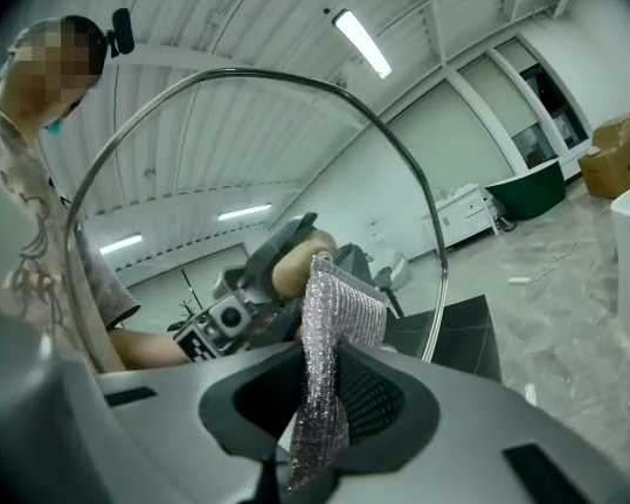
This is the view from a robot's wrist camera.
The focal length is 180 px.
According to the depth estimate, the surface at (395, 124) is 268 centimeters from the camera.
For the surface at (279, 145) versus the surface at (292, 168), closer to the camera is the surface at (279, 145).
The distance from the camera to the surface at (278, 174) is 339 centimeters.
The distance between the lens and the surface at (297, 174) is 383 centimeters.
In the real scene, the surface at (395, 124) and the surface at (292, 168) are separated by 218 centimeters, point to point.
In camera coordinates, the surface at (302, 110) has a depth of 211 centimeters.
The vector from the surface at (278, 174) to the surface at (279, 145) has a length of 82 centimeters.
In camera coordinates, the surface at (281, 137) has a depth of 244 centimeters.
